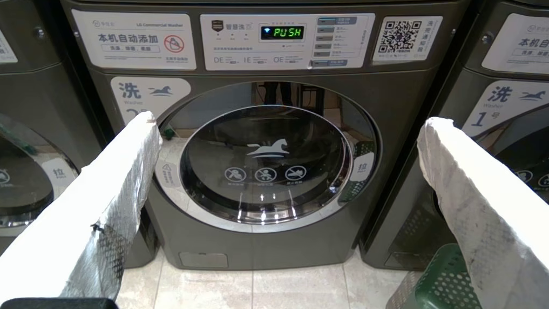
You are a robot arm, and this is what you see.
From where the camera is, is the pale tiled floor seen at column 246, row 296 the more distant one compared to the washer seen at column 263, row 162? Yes.
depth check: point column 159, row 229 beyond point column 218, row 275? No.
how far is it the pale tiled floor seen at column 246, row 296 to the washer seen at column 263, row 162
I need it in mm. 588 mm.
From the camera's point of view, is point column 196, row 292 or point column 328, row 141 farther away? Point column 196, row 292.
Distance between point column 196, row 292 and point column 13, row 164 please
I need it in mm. 690 mm.
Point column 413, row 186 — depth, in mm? 940 mm.
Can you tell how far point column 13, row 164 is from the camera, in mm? 792 mm.
